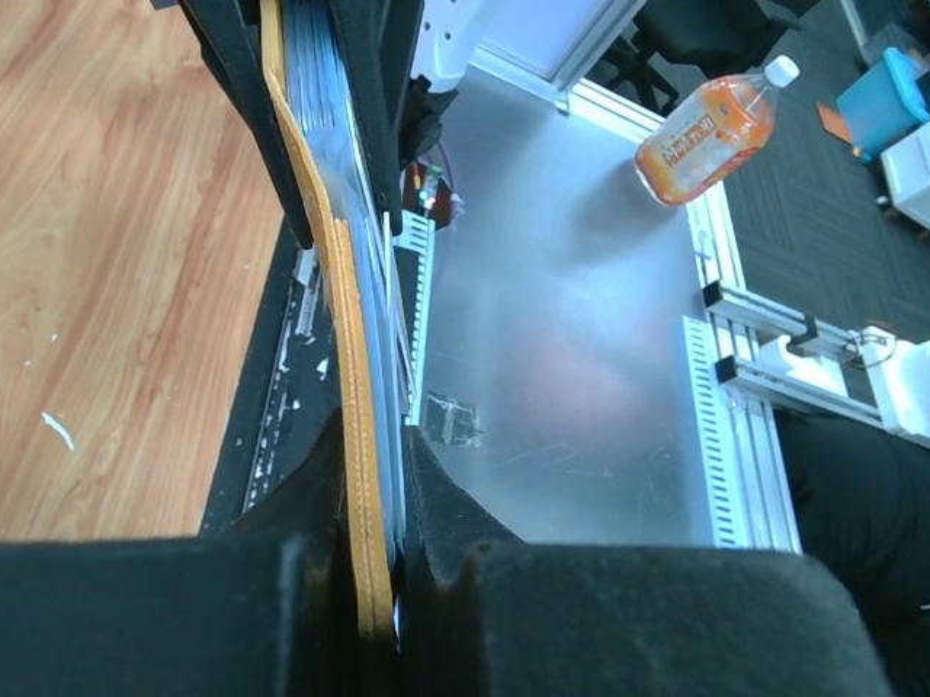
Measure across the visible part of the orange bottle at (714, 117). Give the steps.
True size ~ 10.4 cm
Endpoints: (693, 91), (747, 158)
Apparent size = sqrt((747 - 693)**2 + (158 - 91)**2) = 86 px
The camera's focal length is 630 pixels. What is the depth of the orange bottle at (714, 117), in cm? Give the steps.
Depth = focal length * true size / apparent size = 630 * 10.4 / 86 = 76.2 cm
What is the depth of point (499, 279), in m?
0.663
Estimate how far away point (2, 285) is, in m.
0.457
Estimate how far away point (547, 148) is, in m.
0.796
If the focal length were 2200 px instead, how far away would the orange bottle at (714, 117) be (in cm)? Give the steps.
Depth = focal length * true size / apparent size = 2200 * 10.4 / 86 = 266.0 cm
